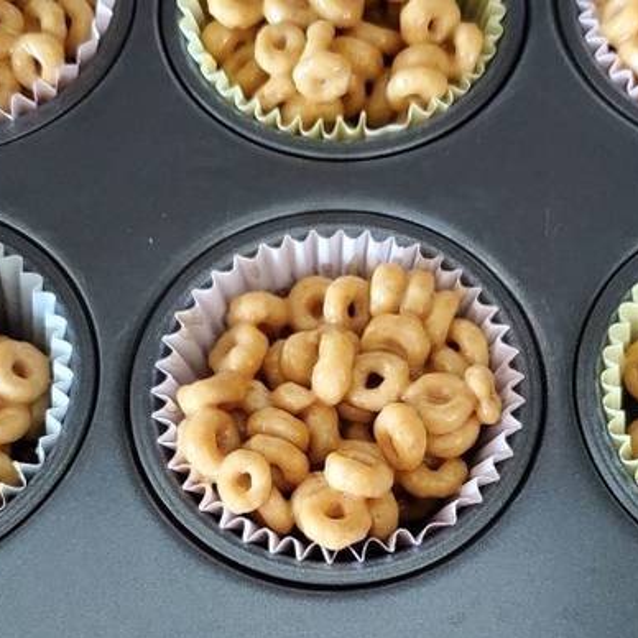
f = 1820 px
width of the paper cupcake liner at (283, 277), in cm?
I'd say 6.6 centimeters.

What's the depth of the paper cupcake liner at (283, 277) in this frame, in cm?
The depth is 34.8 centimeters.

